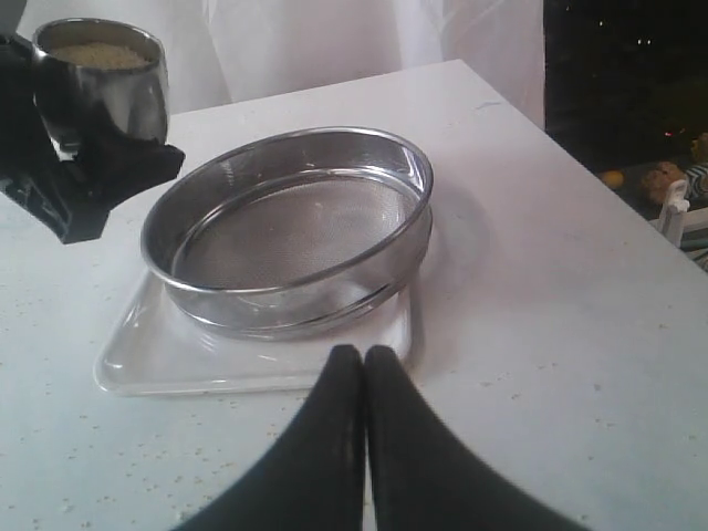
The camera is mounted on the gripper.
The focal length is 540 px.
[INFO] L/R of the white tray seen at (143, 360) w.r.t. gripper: Left
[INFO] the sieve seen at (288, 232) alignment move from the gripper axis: Left by 5.0 centimeters / down by 7.3 centimeters
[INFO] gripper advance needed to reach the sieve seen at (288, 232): 31.7 centimeters
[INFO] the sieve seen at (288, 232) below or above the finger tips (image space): Above
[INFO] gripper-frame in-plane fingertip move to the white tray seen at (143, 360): Left by 13.5 centimeters / down by 12.1 centimeters
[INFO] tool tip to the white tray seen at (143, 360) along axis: 20.7 centimeters
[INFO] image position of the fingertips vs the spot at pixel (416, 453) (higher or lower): Higher
